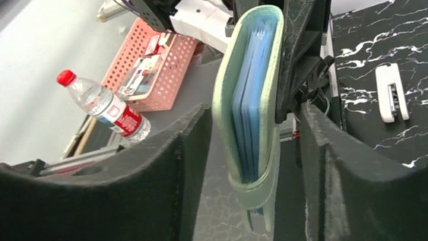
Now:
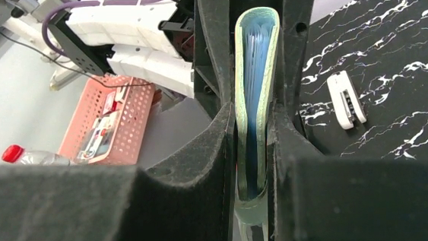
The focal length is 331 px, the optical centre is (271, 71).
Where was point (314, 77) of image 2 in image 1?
[361, 63]
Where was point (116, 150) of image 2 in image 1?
[155, 93]
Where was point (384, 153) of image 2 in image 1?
[420, 154]
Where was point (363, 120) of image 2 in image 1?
[405, 117]
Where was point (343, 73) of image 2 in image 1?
[394, 65]
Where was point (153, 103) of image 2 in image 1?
[194, 54]
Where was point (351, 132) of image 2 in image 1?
[391, 126]
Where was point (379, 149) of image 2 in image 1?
[417, 149]
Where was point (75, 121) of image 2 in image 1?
[119, 56]
